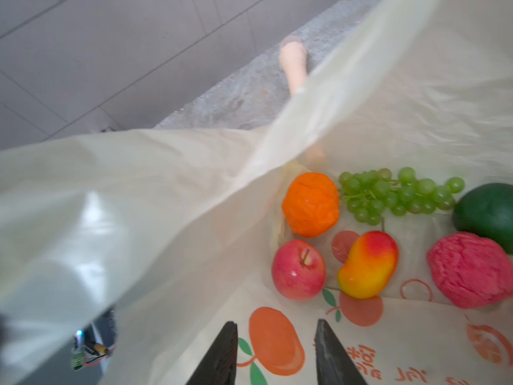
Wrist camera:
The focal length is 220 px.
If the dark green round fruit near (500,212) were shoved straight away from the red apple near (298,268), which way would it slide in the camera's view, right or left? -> Right
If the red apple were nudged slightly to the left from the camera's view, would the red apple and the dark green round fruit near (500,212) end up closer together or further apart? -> Further apart
